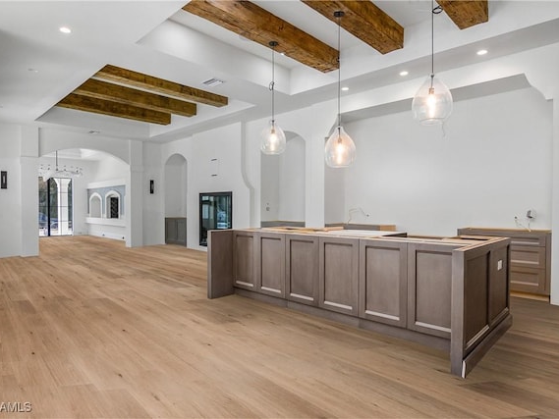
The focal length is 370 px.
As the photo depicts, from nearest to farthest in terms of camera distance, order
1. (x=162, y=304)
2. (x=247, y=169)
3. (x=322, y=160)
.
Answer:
(x=162, y=304) → (x=322, y=160) → (x=247, y=169)

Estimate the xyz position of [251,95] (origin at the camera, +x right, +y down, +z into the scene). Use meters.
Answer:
(-0.49, -2.03, 6.49)

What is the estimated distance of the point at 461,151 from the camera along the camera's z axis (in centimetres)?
576

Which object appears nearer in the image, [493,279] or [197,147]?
[493,279]

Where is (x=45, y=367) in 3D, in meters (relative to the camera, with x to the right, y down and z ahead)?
(-1.75, 1.19, 2.73)

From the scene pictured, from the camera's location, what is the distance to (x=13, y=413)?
6.98 ft

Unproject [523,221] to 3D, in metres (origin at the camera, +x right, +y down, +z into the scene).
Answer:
(3.44, 0.17, 5.18)

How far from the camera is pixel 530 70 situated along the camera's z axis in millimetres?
4595

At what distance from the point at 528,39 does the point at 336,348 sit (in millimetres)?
4191

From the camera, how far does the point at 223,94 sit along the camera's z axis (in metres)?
6.54

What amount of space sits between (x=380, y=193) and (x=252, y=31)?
3.76 metres

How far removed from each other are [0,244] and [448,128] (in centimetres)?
981

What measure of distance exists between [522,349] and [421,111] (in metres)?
2.30

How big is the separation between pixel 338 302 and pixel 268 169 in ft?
16.7

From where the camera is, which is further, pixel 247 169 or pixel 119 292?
pixel 247 169

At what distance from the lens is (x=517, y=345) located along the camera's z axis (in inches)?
126

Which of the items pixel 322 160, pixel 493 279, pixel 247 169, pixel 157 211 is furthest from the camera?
pixel 157 211

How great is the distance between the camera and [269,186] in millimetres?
8507

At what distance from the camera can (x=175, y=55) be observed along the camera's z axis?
15.6ft

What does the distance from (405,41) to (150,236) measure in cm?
890

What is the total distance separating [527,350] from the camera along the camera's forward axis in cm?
309

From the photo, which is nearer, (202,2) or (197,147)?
(202,2)

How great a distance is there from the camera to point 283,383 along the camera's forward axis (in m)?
2.52
